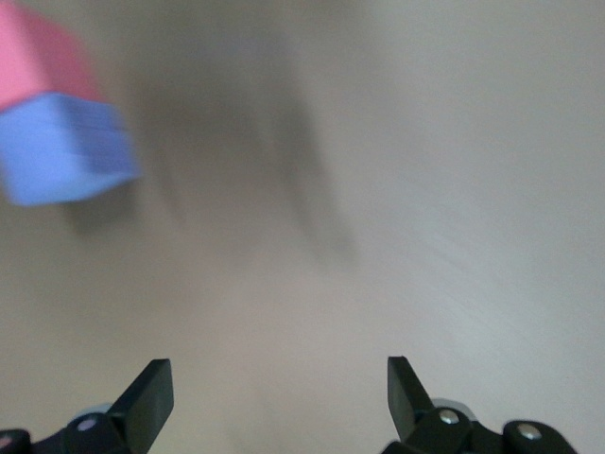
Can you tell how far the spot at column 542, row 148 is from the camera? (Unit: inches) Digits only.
10.1
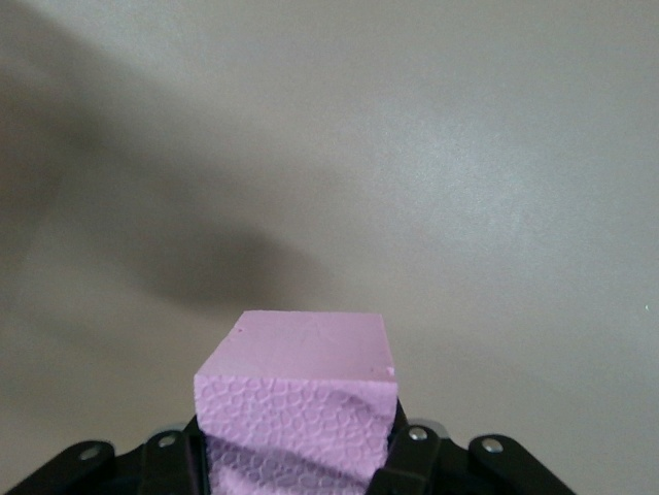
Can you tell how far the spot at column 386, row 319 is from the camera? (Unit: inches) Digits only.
12.3
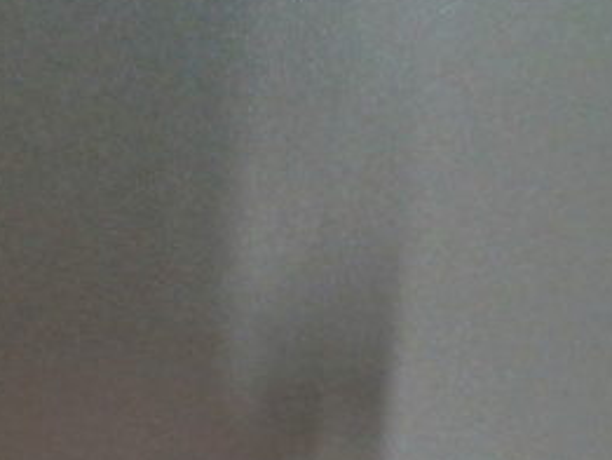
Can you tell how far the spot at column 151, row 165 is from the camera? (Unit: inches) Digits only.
6.9
